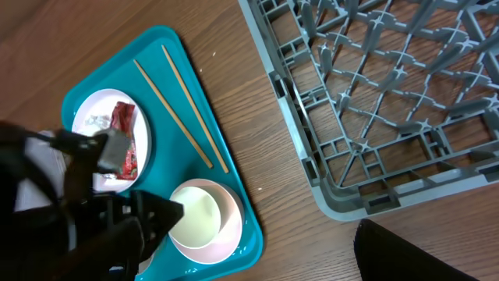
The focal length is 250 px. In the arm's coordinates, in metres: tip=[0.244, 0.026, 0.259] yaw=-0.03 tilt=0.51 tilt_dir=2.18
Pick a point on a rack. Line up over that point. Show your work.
Rack: pixel (374, 87)
Going straight down, the gripper lands at: (301, 171)
Error right in the picture ≈ 0.078 m
Error up in the picture ≈ 0.096 m
Picture right, in the arm's axes = (cos(yaw), sin(yaw)) = (cos(-0.03), sin(-0.03)) = (1.000, -0.030)
Picture up, in the arm's axes = (-sin(yaw), cos(yaw)) = (0.030, 1.000)
Move = error right * picture right + error up * picture up = 0.078 * (1.000, -0.030) + 0.096 * (0.030, 1.000) = (0.081, 0.094) m
Goal = tip + move = (0.244, 0.026) + (0.081, 0.094) = (0.325, 0.120) m
Distance to move = sqrt(0.081^2 + 0.094^2) = 0.124 m
Already lined up (within 0.02 m)? 0.124 >= 0.02, so no
